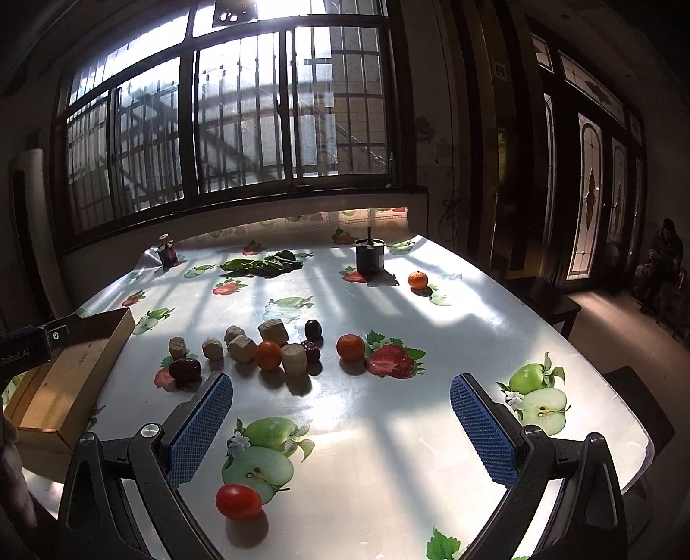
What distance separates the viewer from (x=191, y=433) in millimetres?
69

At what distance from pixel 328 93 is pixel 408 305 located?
1.423 meters

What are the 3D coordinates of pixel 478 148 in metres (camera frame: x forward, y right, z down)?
(1.121, 0.741, -0.802)

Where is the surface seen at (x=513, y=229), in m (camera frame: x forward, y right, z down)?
(1.151, 0.911, -0.361)

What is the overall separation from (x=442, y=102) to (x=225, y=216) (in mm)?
1397

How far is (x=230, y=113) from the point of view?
1179 millimetres

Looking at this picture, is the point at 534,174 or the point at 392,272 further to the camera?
the point at 534,174

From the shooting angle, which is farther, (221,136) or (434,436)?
(221,136)

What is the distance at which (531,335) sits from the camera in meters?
0.256

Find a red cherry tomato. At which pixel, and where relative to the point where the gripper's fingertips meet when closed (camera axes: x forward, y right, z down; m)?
(238,502), offset (-0.007, -0.066, 0.094)

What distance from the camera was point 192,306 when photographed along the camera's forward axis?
0.439 meters

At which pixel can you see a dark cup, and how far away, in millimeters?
[370,257], 509 millimeters

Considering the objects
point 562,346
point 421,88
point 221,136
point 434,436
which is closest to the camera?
point 434,436

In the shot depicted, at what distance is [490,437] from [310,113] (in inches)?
63.11

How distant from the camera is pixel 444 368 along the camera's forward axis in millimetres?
268

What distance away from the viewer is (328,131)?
1.290 m

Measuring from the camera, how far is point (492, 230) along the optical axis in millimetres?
1172

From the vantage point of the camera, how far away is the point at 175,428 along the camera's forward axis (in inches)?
2.55

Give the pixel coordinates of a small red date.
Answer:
[311, 350]

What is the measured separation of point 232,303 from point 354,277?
0.769 feet
